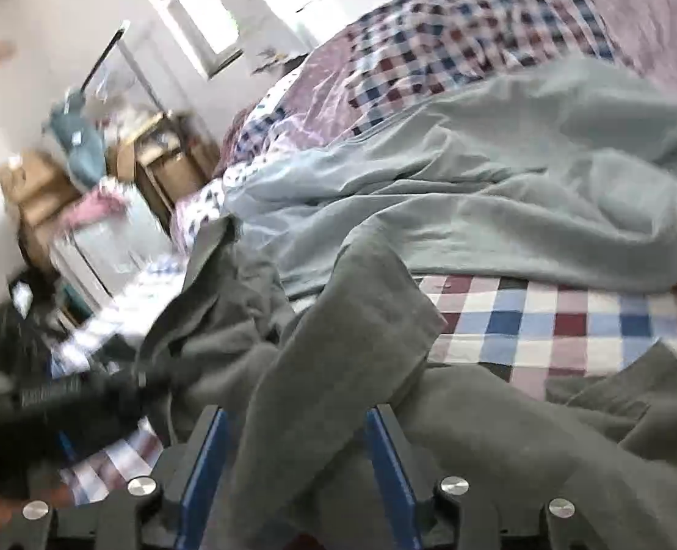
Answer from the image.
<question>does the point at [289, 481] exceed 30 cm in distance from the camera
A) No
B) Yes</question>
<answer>A)</answer>
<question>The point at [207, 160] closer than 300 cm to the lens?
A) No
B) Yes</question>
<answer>B)</answer>
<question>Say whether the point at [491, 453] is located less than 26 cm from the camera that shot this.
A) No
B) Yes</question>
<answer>B)</answer>
